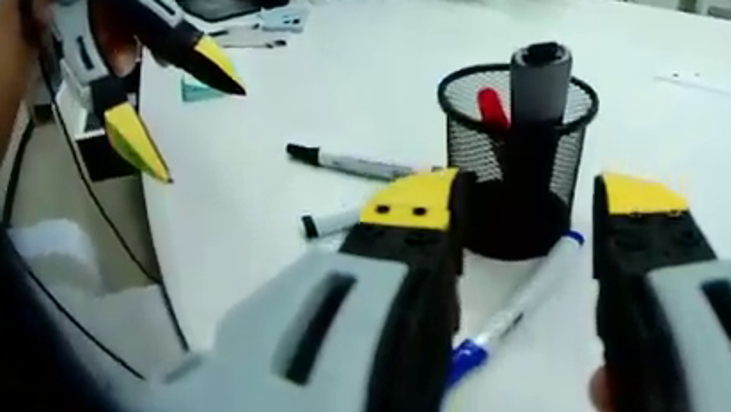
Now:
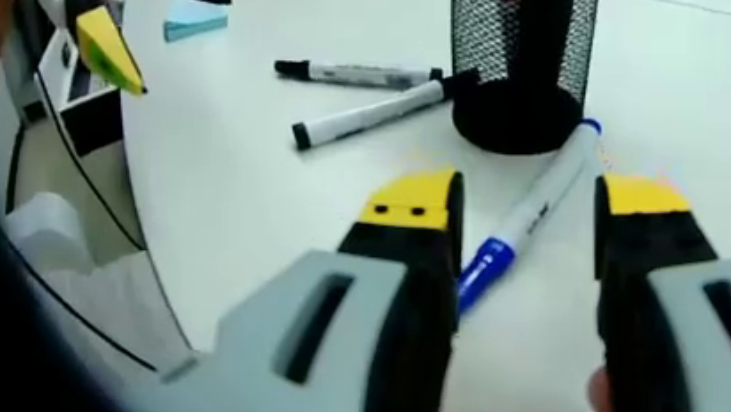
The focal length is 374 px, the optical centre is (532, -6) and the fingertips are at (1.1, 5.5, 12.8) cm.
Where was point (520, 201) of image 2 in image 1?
[501, 308]
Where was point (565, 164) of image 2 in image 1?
[546, 275]
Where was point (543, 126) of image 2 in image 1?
[530, 232]
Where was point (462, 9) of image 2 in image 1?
[456, 140]
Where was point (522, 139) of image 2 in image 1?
[510, 242]
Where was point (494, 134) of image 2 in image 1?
[485, 238]
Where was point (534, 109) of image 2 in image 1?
[524, 215]
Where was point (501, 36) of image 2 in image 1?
[494, 157]
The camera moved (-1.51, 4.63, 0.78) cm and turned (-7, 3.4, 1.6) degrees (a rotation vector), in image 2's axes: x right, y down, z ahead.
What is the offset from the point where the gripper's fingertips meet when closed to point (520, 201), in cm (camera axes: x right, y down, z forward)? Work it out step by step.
Same point in image 1: (501, 308)
Lens distortion: too large to triangulate
Estimated depth ≈ 14.1 cm
Right of the camera ≈ -0.5 cm
Down from the camera ≈ 8.7 cm
From the fingertips = (right, down, depth) − fingertips = (-0.5, 8.7, 14.1) − (1.1, 5.5, 12.8) = (-1.6, 3.2, 1.3) cm
Would closing now pinch that exact spot? no
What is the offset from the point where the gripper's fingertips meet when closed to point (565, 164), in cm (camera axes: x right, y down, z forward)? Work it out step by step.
Same point in image 1: (546, 275)
Lens distortion: too large to triangulate
Estimated depth ≈ 16.5 cm
Right of the camera ≈ 1.6 cm
Down from the camera ≈ 8.1 cm
From the fingertips = (right, down, depth) − fingertips = (1.6, 8.1, 16.5) − (1.1, 5.5, 12.8) = (0.5, 2.6, 3.7) cm
Would closing now pinch that exact spot? no
